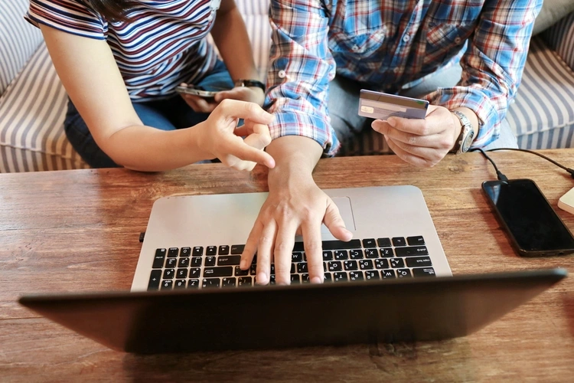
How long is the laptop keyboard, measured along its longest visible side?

Probably 0.330 m.

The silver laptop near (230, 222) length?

0.363 m, roughly.

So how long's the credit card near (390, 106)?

About 0.082 m, I think.

